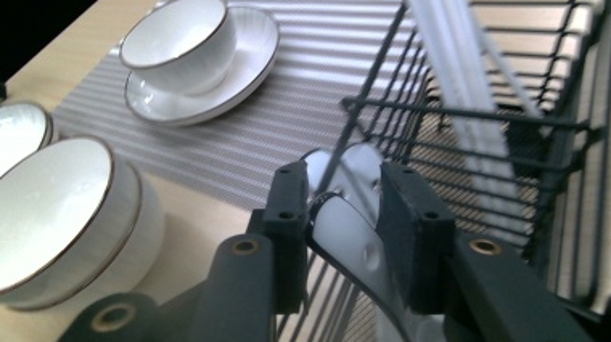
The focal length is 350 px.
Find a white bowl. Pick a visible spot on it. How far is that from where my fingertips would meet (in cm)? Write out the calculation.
Where the fingertips would meet: at (340, 194), depth ~ 11.2 cm
White bowl: at (184, 21), depth ~ 38.1 cm
Forward = object depth - fingertip depth = 38.1 - 11.2 = 26.9 cm
Right of the fingertips ~ -15.0 cm
Down from the fingertips ~ -17.0 cm
Total distance = sqrt(forward**2 + right**2 + down**2) = sqrt(26.9**2 + (-15.0)**2 + (-17.0)**2) = 35.2 cm
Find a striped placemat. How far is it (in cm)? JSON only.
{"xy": [219, 156], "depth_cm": 32.8}
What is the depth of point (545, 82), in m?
0.21
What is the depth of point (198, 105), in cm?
36.7
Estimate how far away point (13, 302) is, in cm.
19.4
